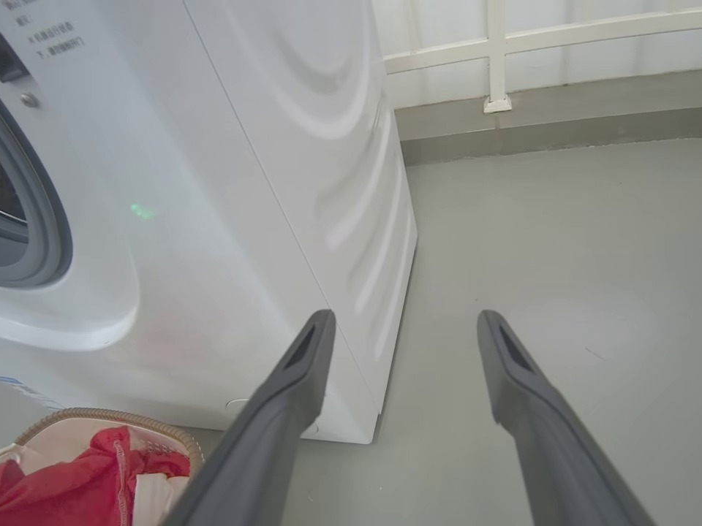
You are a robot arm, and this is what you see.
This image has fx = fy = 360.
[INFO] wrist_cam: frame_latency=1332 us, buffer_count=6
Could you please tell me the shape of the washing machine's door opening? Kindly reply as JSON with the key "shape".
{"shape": "round"}
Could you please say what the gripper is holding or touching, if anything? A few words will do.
Nothing, it is empty.
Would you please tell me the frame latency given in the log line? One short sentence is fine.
The frame latency is 1332 us.
Find the distance between the spot at pixel column 145, row 387 and the camera.
The camera is 18.2 inches from the spot at pixel column 145, row 387.
Does the white rail @ column 497, row 50 appear deeper in the image than the washer @ column 233, row 183? True or false?
true
Tell me the distance from the camera to the spot at pixel column 558, row 126.
Estimated at 34.9 inches.
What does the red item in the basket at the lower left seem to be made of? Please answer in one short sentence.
It seems to be made of fabric.
